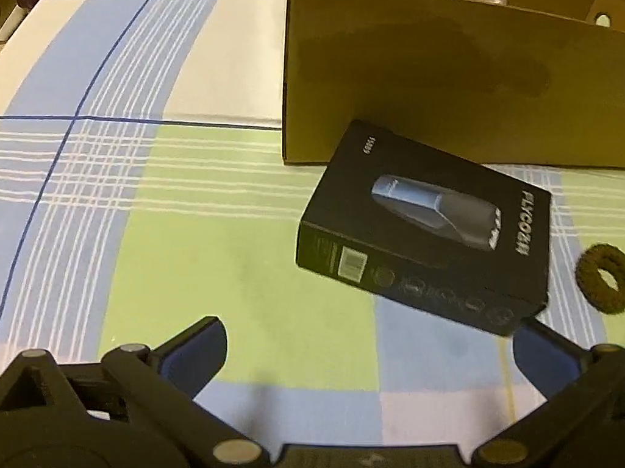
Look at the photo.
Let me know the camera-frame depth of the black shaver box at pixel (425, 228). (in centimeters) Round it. 22 centimeters
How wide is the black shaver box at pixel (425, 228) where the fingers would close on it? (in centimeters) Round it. 9 centimeters
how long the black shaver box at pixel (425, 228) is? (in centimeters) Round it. 13 centimeters
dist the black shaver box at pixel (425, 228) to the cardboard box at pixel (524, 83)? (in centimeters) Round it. 11 centimeters
